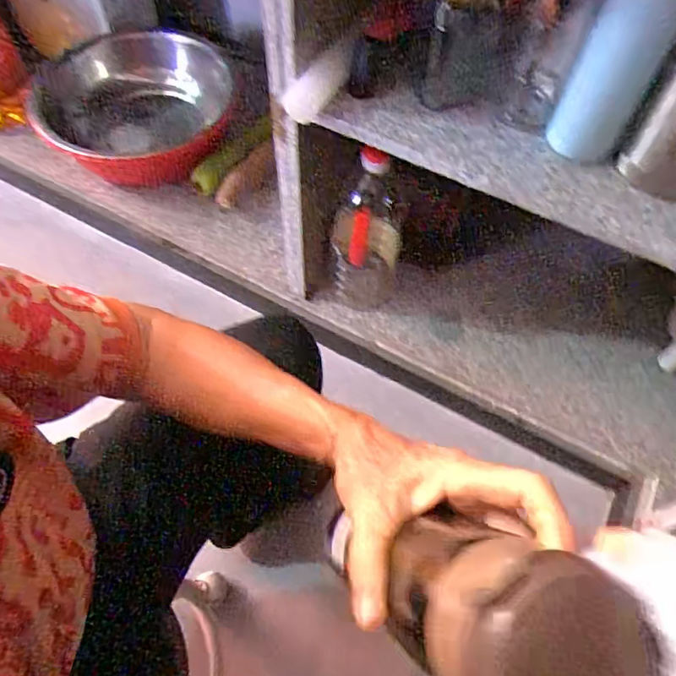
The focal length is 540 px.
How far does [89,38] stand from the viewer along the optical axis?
3.453 ft

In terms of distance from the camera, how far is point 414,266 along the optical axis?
803mm

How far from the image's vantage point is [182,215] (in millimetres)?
954

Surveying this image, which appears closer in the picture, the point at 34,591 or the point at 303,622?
the point at 34,591

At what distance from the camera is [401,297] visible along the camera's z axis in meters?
0.839

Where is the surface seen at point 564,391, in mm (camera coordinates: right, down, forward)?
(331, 79, 792)

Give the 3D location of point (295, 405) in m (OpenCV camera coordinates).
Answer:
(-0.026, 0.042, 0.334)

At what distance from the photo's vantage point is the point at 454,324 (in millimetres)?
846

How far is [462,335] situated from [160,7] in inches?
41.08

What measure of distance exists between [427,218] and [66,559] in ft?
1.898

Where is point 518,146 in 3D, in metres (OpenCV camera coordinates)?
(0.177, -0.188, 0.532)

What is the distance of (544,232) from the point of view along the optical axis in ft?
2.420

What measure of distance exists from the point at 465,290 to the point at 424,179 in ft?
0.671

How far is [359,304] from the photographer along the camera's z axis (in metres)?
0.852

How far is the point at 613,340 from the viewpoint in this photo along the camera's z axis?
81.8cm

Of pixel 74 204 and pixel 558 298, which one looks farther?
pixel 74 204

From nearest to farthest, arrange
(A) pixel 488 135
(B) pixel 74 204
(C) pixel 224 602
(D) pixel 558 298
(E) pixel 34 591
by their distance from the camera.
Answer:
(E) pixel 34 591 < (A) pixel 488 135 < (C) pixel 224 602 < (D) pixel 558 298 < (B) pixel 74 204

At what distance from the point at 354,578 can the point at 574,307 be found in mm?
670

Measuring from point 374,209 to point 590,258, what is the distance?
0.310 metres

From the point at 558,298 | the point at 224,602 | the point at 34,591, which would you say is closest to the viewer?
the point at 34,591

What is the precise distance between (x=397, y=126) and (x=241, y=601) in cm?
61.2

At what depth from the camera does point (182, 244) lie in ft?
3.079

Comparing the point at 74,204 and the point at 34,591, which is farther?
the point at 74,204
